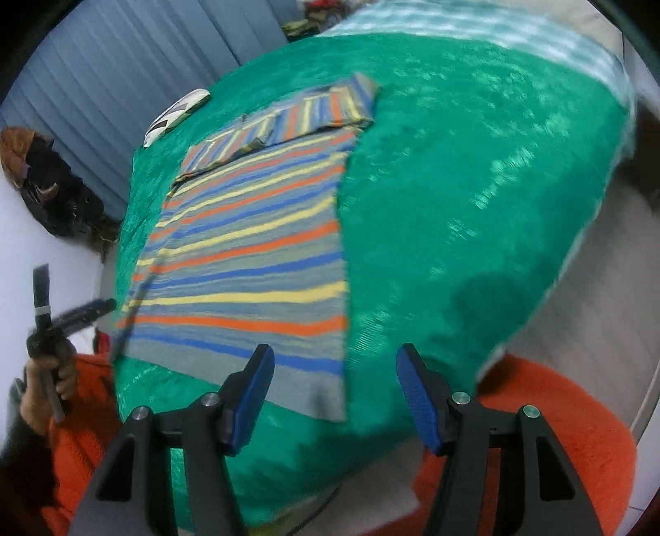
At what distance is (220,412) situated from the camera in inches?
2.68

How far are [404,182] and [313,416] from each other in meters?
0.201

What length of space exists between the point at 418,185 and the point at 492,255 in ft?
0.293

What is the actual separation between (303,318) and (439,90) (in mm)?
399

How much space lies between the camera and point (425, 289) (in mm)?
158

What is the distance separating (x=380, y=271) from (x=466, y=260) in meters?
0.062

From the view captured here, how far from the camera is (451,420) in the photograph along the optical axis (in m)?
0.066

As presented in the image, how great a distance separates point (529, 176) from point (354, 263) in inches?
7.22

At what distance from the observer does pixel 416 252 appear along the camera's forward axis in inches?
6.77

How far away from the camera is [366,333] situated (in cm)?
16.1

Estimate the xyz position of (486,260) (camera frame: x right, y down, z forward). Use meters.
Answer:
(0.107, -0.015, 0.151)

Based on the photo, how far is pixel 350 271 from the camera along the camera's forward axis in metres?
0.186

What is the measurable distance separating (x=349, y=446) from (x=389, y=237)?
0.500 feet

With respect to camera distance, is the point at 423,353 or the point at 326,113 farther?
the point at 326,113

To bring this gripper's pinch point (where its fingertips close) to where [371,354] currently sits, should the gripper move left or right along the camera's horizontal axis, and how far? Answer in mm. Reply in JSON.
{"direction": "right", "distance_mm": 23}

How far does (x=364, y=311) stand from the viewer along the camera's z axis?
0.168m

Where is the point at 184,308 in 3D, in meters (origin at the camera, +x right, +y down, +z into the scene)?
(-0.165, 0.030, 0.246)

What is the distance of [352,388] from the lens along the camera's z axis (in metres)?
0.152

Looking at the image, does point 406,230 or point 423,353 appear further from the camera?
point 406,230

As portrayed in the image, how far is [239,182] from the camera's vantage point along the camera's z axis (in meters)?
0.330

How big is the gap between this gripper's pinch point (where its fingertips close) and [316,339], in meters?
0.045

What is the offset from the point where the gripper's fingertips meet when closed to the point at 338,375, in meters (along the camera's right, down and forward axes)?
(0.002, 0.024, 0.026)

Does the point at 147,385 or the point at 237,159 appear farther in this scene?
the point at 237,159

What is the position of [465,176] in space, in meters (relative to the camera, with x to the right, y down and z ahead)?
(0.116, -0.092, 0.186)

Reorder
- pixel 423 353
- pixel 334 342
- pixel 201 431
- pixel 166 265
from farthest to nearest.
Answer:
pixel 166 265 > pixel 334 342 > pixel 423 353 > pixel 201 431

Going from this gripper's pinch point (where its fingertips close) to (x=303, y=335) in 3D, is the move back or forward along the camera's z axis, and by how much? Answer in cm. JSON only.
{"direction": "forward", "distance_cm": 4.9}

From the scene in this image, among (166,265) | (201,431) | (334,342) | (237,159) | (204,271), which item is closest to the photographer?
(201,431)
